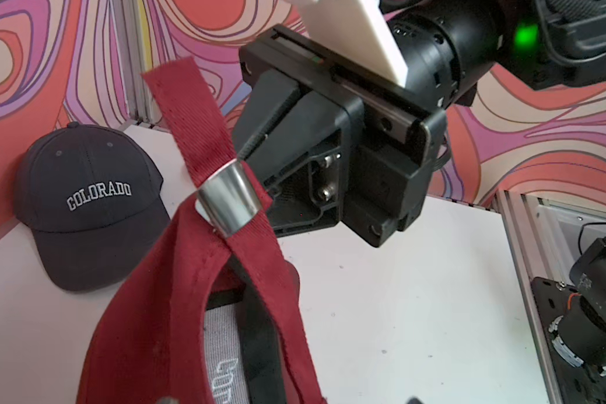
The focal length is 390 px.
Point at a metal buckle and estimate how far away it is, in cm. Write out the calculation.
Position in the image: (228, 199)
Endpoints: (211, 174), (247, 222)
Size in pixels = sqrt((247 - 211)^2 + (222 - 174)^2) = 60 px
True size ≈ 2.1 cm
Distance from the camera = focal length * true size / size in pixels = 390 * 2.1 / 60 = 13.7 cm
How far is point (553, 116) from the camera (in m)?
0.636
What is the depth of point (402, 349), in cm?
46.1
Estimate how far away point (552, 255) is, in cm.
60.9
